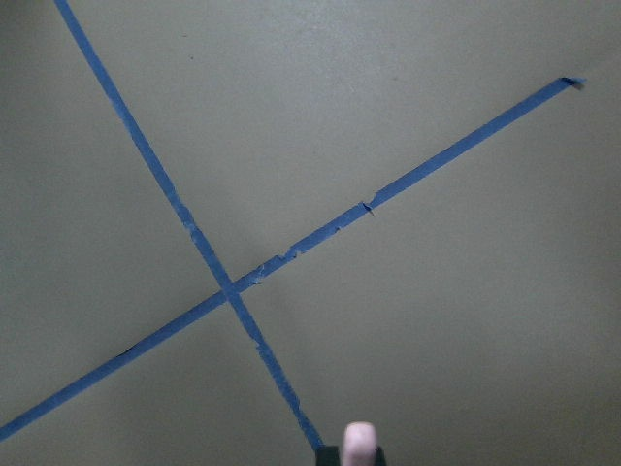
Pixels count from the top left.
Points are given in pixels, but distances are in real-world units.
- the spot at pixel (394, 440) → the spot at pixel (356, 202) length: 0.179 m
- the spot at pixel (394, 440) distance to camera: 0.329 m
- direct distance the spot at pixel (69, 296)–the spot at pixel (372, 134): 0.278 m
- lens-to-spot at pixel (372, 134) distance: 0.355 m
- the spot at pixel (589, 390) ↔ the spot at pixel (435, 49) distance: 0.280 m
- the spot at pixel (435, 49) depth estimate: 0.357 m
